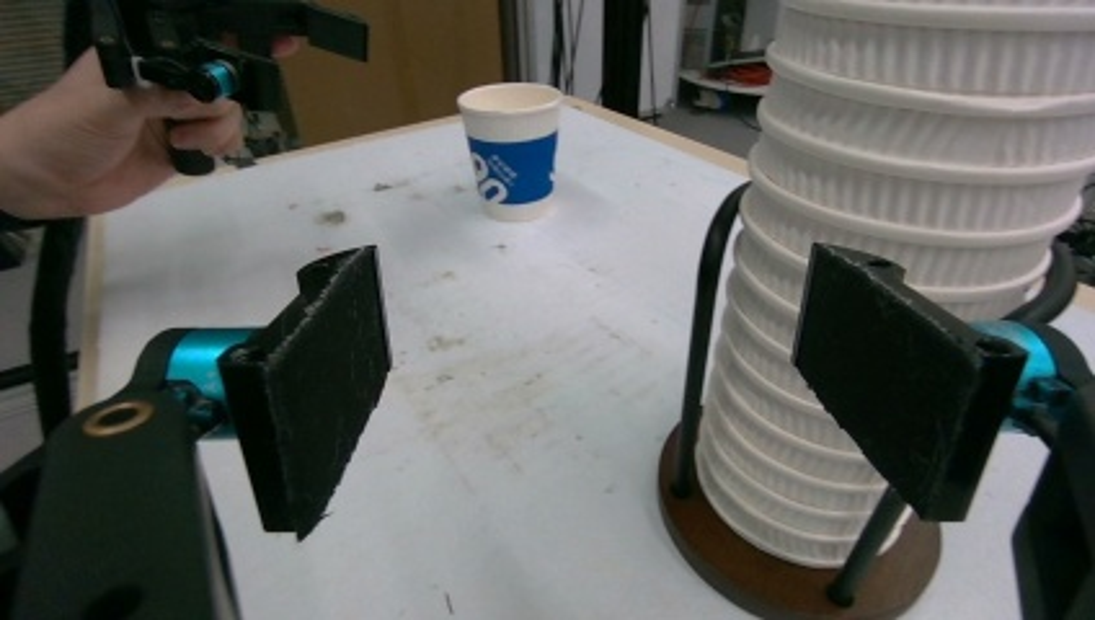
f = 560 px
The cup is roughly 0.063 m across.
The object referred to as the cup is roughly 0.116 m long.
The cup has a depth from the camera of 0.424 m.
